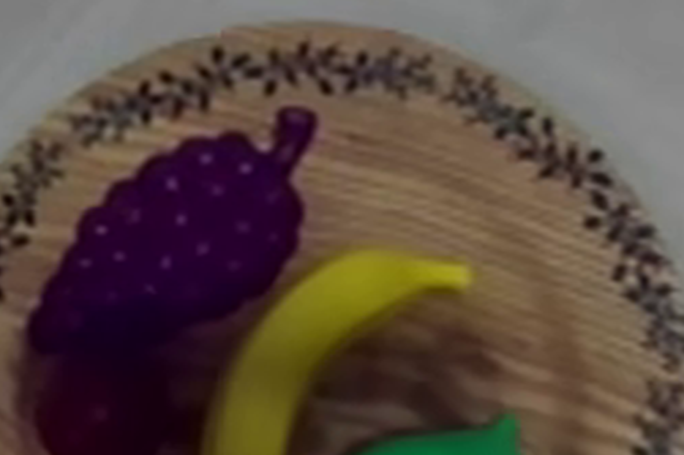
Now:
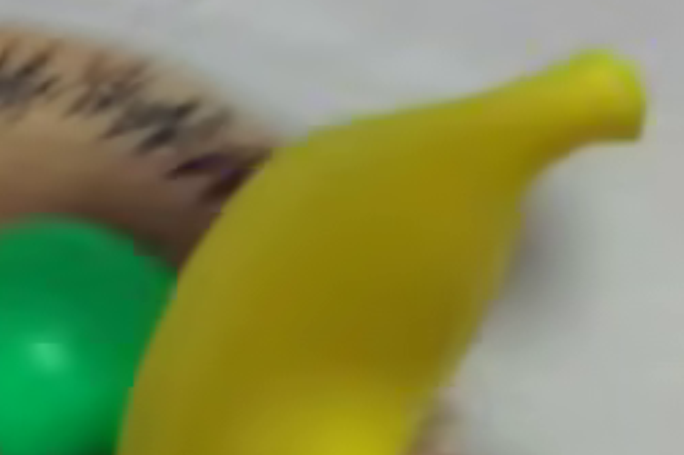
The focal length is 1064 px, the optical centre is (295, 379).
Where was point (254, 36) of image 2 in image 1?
[570, 72]
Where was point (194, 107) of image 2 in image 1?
[531, 113]
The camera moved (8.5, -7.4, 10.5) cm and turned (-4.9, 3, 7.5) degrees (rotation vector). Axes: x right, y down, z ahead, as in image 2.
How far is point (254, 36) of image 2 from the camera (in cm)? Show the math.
In image 1: (570, 72)
Lens distortion: too large to triangulate
Estimated depth ≈ 30.6 cm
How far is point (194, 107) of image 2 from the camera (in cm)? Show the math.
In image 1: (531, 113)
Lens distortion: too large to triangulate
Estimated depth ≈ 29.1 cm
